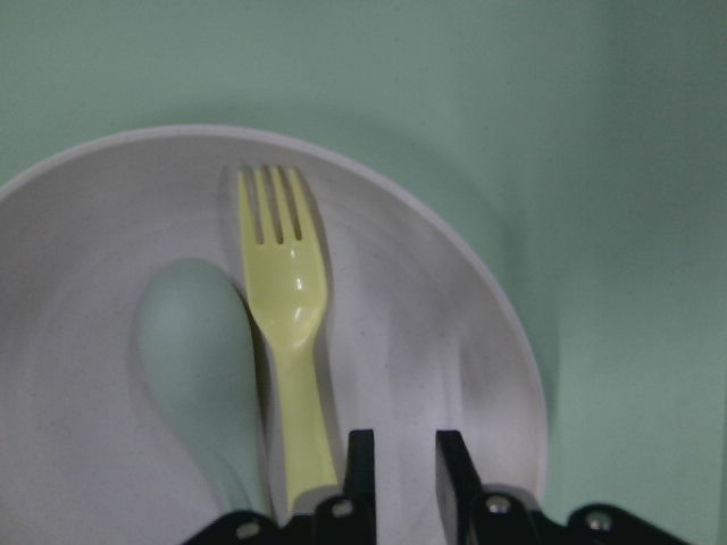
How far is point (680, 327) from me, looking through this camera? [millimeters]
Approx. 180mm.
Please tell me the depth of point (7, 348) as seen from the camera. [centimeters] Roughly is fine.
Approx. 18cm.
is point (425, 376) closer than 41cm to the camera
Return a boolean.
True
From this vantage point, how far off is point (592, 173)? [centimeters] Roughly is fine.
Approx. 17cm.
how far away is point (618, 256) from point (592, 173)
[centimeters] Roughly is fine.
Approx. 3cm.
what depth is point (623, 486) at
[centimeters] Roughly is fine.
Approx. 19cm.
